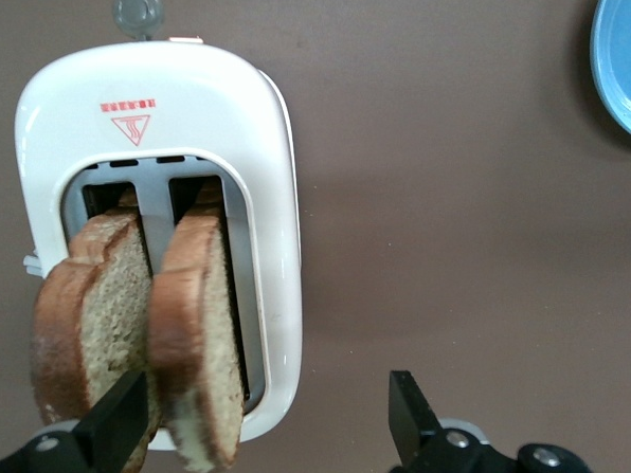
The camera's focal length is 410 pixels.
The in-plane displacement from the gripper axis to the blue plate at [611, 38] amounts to 25.8 cm to the right and 19.4 cm up.
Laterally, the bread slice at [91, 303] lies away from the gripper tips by 6.5 cm to the left.
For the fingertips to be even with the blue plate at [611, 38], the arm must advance 17.5 cm.
